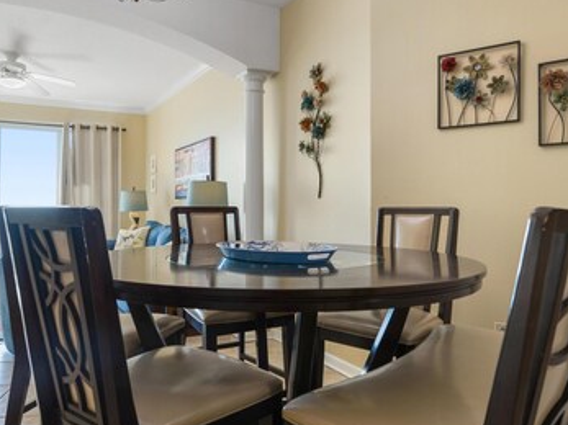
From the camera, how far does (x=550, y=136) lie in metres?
2.11

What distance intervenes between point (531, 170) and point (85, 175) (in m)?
5.83

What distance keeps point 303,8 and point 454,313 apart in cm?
220

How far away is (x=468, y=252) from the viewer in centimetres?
237

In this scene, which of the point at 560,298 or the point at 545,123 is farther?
the point at 545,123

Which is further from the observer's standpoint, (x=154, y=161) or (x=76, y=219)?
(x=154, y=161)

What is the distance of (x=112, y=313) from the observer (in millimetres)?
962

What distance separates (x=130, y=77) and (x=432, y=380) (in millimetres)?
5035

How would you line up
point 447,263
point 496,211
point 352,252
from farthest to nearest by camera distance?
point 496,211
point 352,252
point 447,263

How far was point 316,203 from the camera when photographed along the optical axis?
312cm

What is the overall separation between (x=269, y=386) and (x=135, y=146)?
246 inches

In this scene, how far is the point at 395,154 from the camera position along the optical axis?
2580 millimetres

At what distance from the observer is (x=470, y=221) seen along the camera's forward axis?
7.75 feet

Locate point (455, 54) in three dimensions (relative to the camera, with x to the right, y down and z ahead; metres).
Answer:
(0.87, -0.80, 2.37)

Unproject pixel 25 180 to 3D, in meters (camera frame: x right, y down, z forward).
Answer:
(-3.54, -0.45, 6.35)

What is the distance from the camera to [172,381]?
123 centimetres

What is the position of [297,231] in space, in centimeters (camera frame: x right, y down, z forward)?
(9, 12, 333)

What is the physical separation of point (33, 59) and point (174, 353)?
437cm

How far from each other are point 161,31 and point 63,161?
3912 mm

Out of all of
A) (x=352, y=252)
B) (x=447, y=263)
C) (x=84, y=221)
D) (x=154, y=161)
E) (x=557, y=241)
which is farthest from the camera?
(x=154, y=161)

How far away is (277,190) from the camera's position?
3.54 m

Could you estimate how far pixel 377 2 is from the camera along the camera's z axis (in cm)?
260

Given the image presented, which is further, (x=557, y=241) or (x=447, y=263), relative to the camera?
(x=447, y=263)
